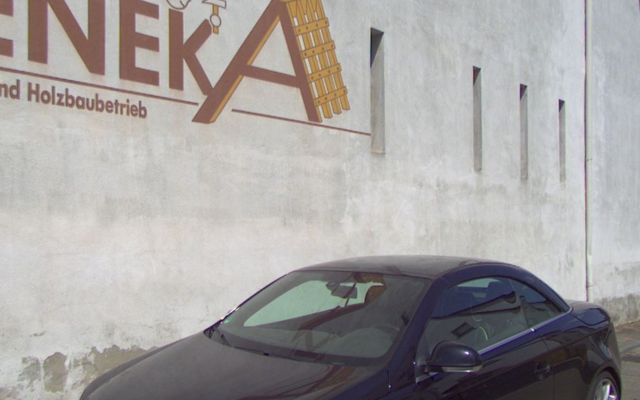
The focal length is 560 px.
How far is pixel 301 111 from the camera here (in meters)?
5.13

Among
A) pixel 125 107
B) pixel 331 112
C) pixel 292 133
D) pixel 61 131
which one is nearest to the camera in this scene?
pixel 61 131

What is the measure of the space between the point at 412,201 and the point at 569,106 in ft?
14.3

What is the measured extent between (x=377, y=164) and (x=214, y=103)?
81.2 inches

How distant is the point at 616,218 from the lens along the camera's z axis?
1049 centimetres

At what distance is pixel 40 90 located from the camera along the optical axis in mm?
3388

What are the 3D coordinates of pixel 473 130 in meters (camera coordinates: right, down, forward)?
(1.82, -0.81, 7.23)

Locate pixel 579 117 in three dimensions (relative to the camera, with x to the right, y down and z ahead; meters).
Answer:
(4.00, -1.22, 9.57)

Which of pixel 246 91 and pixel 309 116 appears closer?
pixel 246 91

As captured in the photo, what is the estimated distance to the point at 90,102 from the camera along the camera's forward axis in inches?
146

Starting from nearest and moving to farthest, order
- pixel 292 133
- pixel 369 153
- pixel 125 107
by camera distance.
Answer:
pixel 125 107 < pixel 292 133 < pixel 369 153

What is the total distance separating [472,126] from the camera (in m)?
7.23

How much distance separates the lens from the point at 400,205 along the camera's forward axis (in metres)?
6.11

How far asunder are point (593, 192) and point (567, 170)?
795mm

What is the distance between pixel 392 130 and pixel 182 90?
255cm

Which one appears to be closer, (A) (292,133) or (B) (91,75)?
(B) (91,75)

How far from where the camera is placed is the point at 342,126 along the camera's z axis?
5.50 m

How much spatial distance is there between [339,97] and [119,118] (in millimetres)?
2289

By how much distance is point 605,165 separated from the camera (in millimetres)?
10227

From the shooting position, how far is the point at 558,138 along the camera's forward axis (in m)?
8.96

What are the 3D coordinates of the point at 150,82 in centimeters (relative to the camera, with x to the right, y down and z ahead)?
(-124, -83, 404)

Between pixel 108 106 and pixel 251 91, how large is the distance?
4.39 ft

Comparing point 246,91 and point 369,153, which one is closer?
point 246,91
